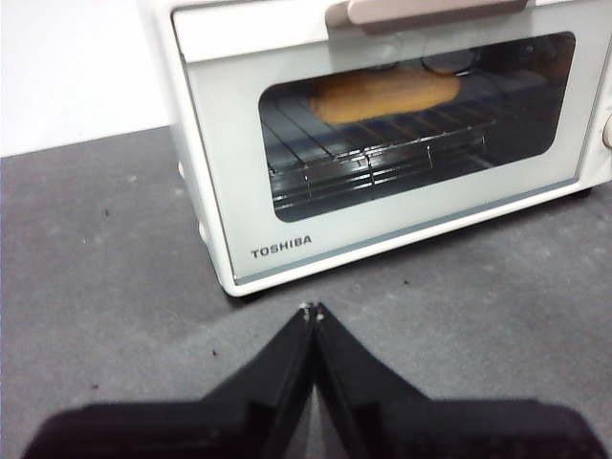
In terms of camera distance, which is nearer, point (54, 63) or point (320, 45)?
point (320, 45)

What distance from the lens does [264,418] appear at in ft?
0.21

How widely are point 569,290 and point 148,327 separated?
0.29 meters

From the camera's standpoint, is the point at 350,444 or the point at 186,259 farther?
the point at 186,259

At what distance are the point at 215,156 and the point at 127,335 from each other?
0.15 meters

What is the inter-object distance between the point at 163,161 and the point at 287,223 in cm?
35.9

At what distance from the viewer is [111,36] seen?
0.63 m

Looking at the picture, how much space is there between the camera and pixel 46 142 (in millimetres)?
667

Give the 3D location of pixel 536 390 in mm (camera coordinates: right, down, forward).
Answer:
(122, 88, 238)

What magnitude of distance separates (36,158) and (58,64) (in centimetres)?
13.8

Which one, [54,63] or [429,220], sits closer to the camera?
[429,220]

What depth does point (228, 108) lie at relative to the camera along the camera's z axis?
223mm

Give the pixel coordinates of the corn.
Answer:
(384, 94)

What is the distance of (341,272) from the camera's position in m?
0.34

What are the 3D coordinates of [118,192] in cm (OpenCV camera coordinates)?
(-22.6, -4.3, 50.4)

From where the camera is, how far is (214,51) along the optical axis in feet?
0.67

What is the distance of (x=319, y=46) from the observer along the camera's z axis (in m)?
0.23

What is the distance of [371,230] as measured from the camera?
1.006 ft
